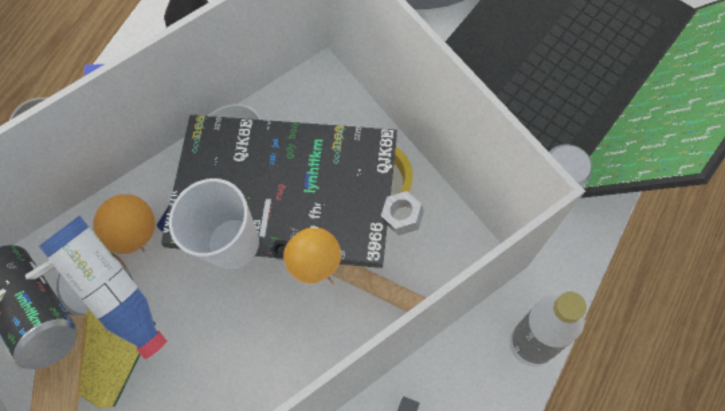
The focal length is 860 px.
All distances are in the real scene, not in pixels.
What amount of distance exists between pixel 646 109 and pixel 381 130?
343 millimetres

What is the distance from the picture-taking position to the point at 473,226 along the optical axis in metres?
1.079

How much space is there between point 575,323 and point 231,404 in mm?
386

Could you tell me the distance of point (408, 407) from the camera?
3.165ft

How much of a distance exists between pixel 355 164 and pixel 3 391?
0.476 meters

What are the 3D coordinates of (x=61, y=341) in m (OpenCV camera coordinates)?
(-0.295, 0.133, 0.824)

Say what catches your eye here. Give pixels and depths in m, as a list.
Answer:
- can [23, 308]: 0.806 m
- nut [396, 203]: 0.937 m
- book [297, 179]: 0.973 m
- block [59, 386]: 0.878 m

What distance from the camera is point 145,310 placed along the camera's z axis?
0.854 m

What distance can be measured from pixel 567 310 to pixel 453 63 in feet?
0.917

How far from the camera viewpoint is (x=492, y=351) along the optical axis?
101.9 centimetres

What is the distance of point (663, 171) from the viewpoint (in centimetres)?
96.2

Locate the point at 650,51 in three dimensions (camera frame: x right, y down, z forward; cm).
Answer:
(38.2, -20.4, 119.1)

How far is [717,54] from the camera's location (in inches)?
42.43

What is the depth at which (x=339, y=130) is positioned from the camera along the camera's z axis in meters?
1.000

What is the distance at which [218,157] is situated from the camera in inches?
38.89
